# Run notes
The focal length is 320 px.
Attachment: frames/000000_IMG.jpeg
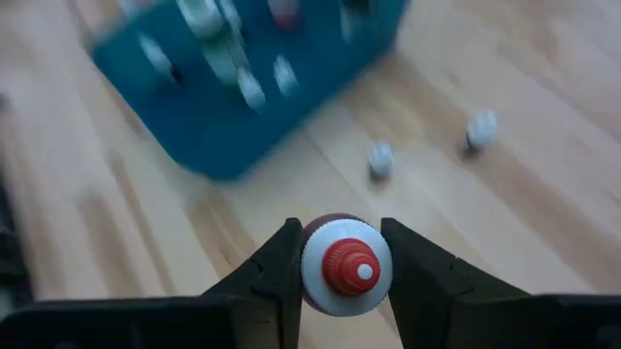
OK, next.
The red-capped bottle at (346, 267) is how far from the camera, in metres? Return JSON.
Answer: {"answer_m": 0.080}
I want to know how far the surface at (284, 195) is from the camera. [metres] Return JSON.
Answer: {"answer_m": 0.278}
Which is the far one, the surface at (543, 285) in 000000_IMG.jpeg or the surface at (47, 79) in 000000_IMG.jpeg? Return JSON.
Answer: {"answer": "surface at (47, 79) in 000000_IMG.jpeg"}
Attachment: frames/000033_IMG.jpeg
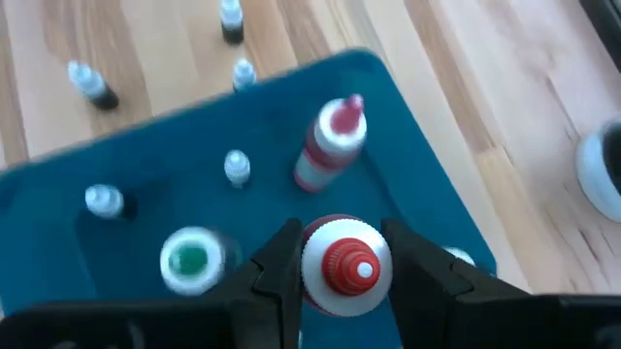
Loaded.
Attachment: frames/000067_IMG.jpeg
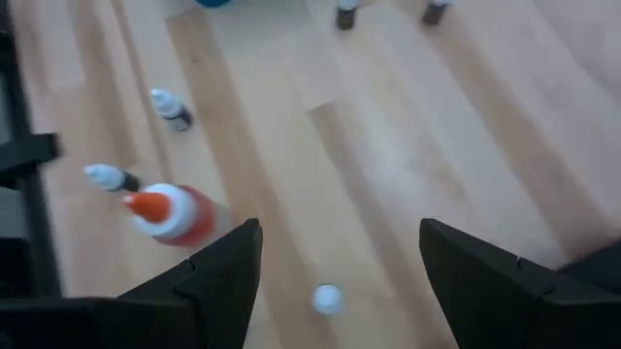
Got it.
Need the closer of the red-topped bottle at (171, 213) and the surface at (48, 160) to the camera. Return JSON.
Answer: {"answer": "red-topped bottle at (171, 213)"}
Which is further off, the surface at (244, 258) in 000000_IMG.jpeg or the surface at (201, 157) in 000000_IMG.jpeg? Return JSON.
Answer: {"answer": "surface at (244, 258) in 000000_IMG.jpeg"}
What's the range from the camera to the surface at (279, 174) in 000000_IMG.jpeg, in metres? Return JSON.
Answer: {"answer_m": 0.286}
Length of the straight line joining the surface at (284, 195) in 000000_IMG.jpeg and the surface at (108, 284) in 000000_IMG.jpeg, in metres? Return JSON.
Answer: {"answer_m": 0.168}
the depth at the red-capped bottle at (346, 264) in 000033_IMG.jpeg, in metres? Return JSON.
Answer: {"answer_m": 0.080}
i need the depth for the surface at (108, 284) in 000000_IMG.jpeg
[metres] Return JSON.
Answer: {"answer_m": 0.266}
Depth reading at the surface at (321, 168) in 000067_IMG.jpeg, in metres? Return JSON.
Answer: {"answer_m": 0.260}
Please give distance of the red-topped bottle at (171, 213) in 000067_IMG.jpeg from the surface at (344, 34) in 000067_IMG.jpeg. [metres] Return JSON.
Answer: {"answer_m": 0.231}
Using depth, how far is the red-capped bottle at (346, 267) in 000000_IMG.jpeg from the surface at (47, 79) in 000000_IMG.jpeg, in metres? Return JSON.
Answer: {"answer_m": 0.459}
